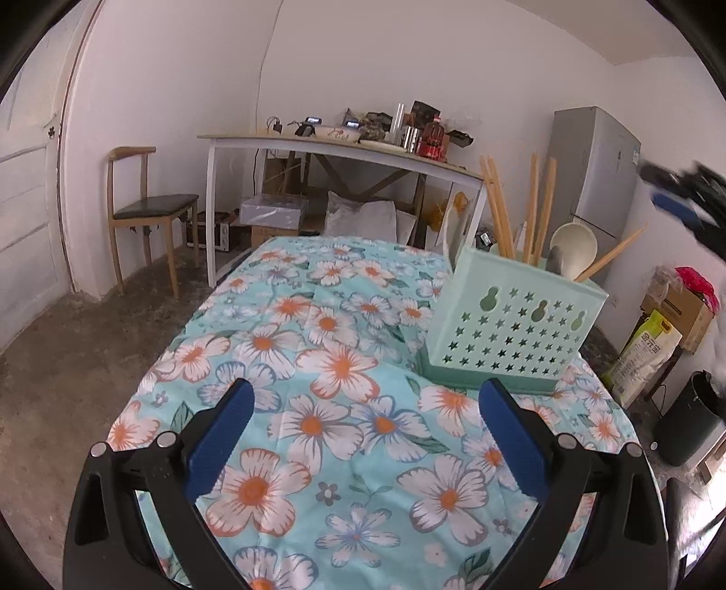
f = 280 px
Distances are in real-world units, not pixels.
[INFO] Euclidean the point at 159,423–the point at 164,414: 0.4 inches
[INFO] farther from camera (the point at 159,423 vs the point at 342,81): the point at 342,81
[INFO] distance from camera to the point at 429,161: 32.4 inches
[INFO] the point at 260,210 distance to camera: 45.2 inches
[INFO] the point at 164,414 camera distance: 6.4 inches
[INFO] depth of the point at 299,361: 9.4 inches
